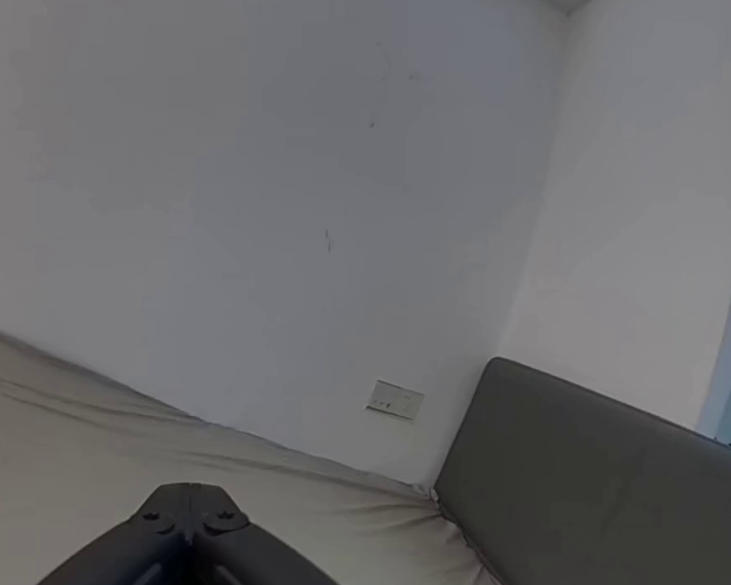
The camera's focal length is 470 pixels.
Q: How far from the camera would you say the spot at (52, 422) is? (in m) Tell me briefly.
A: The camera is 0.9m from the spot at (52, 422).
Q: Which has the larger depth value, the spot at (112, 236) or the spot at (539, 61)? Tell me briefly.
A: The more distant is the spot at (539, 61).
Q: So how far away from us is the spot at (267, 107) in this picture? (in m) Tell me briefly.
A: Approximately 1.4m.
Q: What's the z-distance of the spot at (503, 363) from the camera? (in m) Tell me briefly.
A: It's roughly 1.5m from the lens.
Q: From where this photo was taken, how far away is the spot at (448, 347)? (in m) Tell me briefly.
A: Somewhere near 1.6m.
